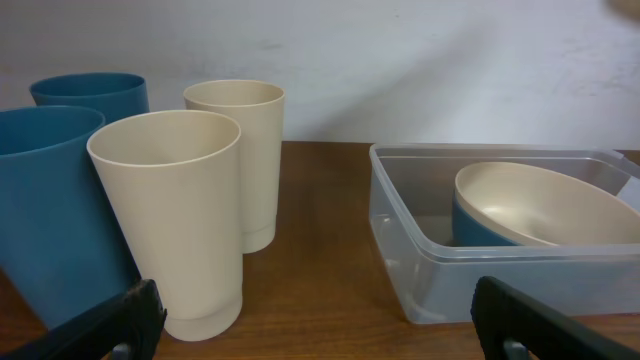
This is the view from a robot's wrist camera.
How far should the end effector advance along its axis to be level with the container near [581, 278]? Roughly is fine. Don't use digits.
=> One hundred twenty-eight millimetres.
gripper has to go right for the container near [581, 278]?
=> Yes.
